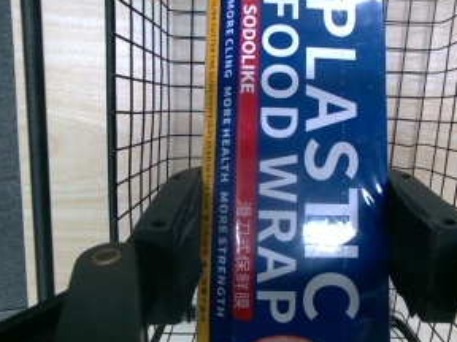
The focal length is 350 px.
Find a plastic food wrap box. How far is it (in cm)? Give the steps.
Position in the image: (300, 162)
Edge pixels: (205, 171), (387, 171)
Apparent size = 387 - 205 = 182 px
Real size ≈ 4.5 cm
Distance from the camera = focal length · real size / apparent size = 350 · 4.5 / 182 = 8.7 cm
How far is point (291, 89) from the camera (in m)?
0.084
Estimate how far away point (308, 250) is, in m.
0.081
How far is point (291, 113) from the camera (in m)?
0.083
